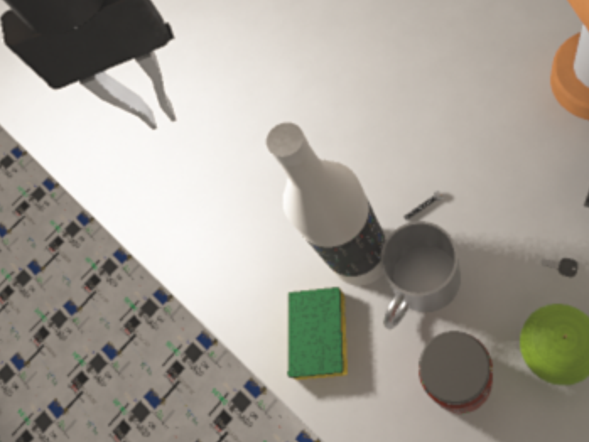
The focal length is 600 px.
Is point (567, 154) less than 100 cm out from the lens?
yes
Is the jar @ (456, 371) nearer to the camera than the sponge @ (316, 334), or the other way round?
the jar
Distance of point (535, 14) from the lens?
approx. 77.6 cm
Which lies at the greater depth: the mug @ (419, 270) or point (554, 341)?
the mug @ (419, 270)
